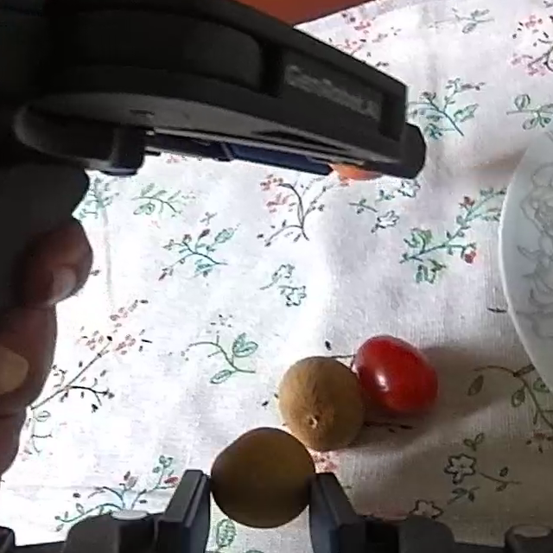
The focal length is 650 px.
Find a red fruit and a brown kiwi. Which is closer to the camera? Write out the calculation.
Red fruit: at (397, 371), depth ≈ 18.6 cm
Brown kiwi: at (264, 475), depth ≈ 13.7 cm
Depths: 13.7 < 18.6
Answer: brown kiwi
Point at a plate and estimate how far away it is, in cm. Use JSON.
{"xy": [549, 271], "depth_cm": 18.4}
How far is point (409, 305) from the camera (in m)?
0.219
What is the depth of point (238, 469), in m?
0.139
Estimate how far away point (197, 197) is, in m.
0.320
